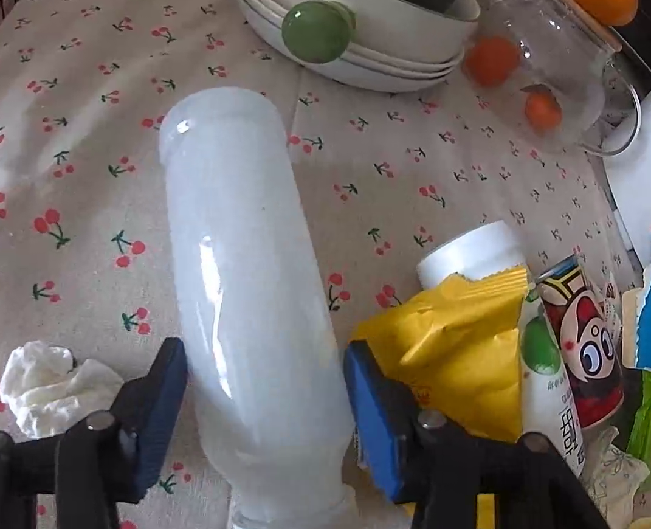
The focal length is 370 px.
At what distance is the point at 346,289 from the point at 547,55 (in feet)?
0.841

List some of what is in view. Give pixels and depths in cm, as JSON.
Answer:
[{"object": "bottle", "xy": [250, 298], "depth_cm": 10.2}, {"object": "tissue", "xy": [51, 389], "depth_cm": 8.2}]

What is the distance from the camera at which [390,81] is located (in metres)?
0.204

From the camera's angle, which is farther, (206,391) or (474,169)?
(474,169)

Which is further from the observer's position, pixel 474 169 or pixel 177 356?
pixel 474 169

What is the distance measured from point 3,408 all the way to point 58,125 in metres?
0.131

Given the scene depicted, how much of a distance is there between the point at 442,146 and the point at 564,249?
0.125 meters

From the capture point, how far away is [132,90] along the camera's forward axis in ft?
0.529

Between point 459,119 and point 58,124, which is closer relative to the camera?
point 58,124

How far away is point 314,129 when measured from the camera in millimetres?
196

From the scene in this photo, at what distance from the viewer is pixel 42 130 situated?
0.131 m

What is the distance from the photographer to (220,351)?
0.321 feet

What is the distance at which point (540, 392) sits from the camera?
128 millimetres

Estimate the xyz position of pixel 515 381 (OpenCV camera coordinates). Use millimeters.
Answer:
(70, 42, 119)

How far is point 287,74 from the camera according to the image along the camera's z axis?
20.8cm

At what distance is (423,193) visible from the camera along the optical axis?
8.09 inches

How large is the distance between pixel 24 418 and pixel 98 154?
0.119 metres

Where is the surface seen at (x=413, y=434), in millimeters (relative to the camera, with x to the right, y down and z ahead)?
(21, 38, 77)
